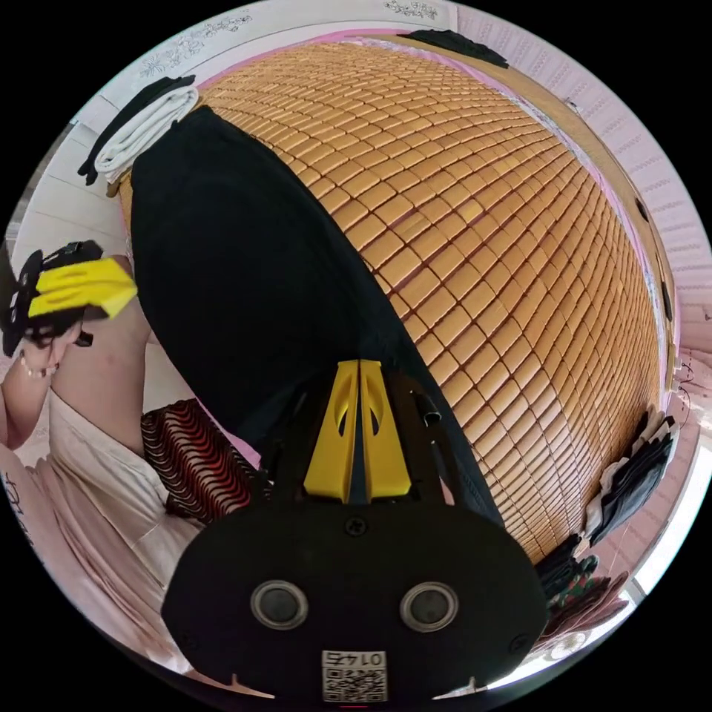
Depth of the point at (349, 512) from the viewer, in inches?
1.9 in
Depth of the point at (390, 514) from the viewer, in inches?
1.8 in
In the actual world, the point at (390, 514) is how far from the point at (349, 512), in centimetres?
1.1 cm
